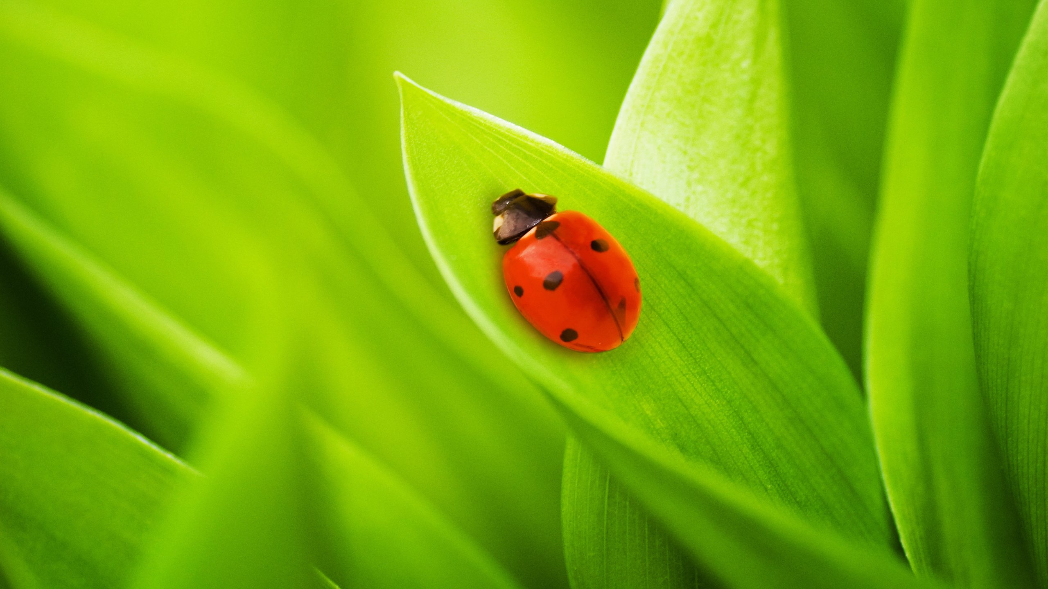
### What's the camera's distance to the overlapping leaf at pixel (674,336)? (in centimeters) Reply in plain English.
The overlapping leaf at pixel (674,336) lies at roughly 2.8 cm from the camera.

